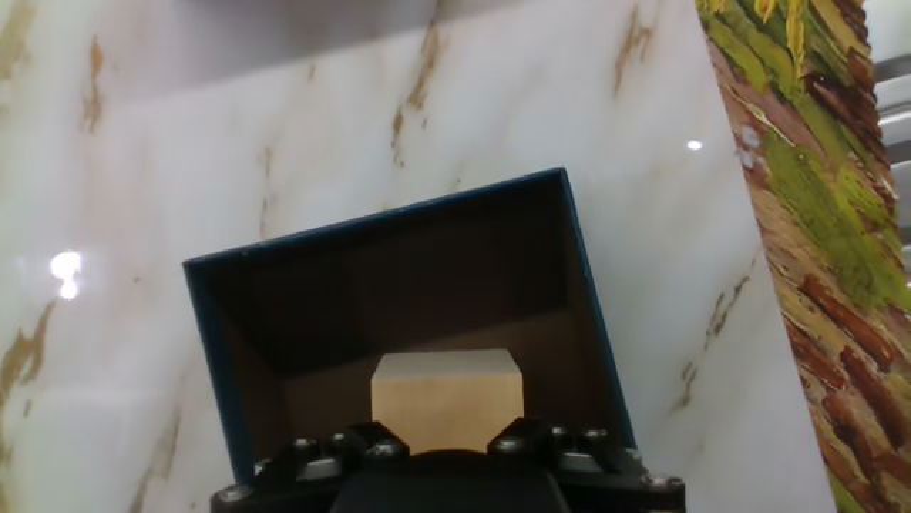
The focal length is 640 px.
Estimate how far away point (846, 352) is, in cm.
31.2
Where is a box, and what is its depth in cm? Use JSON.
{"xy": [453, 272], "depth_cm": 30.7}
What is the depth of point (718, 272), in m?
0.310
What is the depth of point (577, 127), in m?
0.309
